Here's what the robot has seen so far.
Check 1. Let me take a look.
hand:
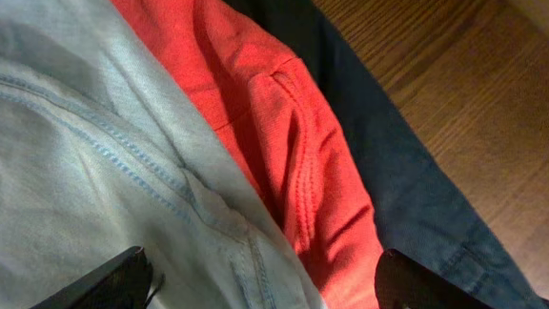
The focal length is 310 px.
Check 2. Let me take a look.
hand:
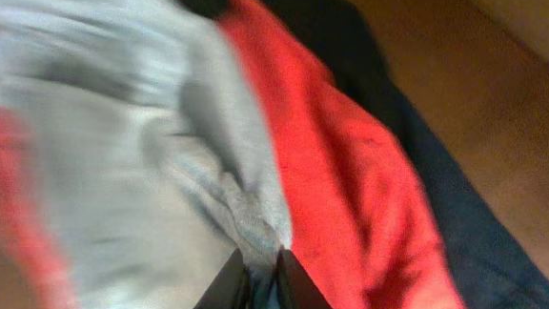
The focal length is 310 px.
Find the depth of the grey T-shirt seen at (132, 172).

I'd estimate 0.216 metres.

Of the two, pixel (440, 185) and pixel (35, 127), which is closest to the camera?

Pretty sure it's pixel (440, 185).

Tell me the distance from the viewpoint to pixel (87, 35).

It's roughly 0.247 metres from the lens.

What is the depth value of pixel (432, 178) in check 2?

Depth: 0.193 metres.

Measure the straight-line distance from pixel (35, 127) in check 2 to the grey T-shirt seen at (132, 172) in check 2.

My estimate is 0.089 metres.

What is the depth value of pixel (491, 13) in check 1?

Somewhere near 0.203 metres.

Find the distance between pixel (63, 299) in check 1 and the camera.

It's roughly 0.060 metres from the lens.

